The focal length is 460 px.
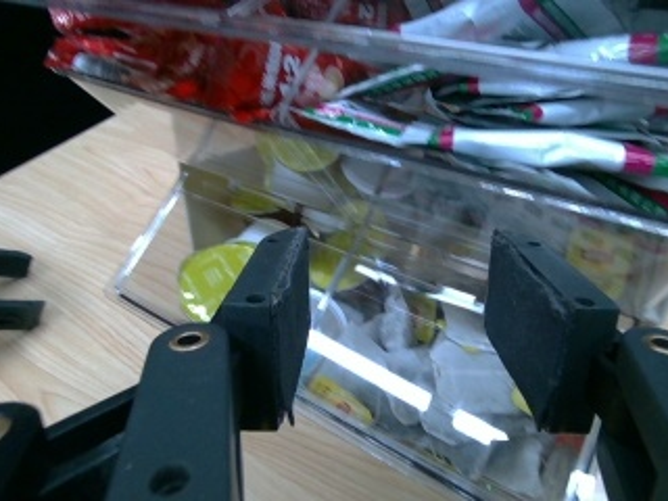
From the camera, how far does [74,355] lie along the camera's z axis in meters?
0.350

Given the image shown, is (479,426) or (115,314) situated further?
(115,314)

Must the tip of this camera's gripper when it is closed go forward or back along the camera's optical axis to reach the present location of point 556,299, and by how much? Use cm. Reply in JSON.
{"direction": "back", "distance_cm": 3.8}

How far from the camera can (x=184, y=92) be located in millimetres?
161

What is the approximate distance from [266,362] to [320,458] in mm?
220

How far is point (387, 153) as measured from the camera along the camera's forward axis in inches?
5.18

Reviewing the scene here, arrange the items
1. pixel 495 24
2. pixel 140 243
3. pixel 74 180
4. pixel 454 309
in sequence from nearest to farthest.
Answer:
1. pixel 495 24
2. pixel 454 309
3. pixel 140 243
4. pixel 74 180

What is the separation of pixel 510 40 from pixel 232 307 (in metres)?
0.125

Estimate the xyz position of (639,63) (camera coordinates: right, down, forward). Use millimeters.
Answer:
(87, -53, 123)

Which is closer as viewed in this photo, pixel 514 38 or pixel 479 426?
pixel 514 38

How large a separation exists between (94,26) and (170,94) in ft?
0.164

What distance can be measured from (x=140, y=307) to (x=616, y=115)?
9.80 inches

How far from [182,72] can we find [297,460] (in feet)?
0.717

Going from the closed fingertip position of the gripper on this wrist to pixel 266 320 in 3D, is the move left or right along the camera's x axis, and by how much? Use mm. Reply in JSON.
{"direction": "left", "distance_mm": 27}

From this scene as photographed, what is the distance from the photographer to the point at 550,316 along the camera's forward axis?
0.075m

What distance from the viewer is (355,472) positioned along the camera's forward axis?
0.854ft

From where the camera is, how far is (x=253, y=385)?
0.076m

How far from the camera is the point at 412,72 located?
156 mm

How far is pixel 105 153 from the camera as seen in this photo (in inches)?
22.27

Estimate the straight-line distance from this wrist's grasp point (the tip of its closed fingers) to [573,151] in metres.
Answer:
0.057

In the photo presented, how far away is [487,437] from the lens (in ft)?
0.660

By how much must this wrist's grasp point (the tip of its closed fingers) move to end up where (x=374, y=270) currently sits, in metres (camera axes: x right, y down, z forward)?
(0.007, 0.005, 0.141)

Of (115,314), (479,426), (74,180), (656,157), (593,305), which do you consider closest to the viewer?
(593,305)

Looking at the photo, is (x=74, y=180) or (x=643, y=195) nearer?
(x=643, y=195)

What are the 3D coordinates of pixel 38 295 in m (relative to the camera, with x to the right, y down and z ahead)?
(-0.252, 0.038, 0.403)

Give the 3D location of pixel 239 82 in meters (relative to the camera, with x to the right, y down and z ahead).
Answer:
(-0.031, -0.055, 0.151)

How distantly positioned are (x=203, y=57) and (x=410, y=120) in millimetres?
73
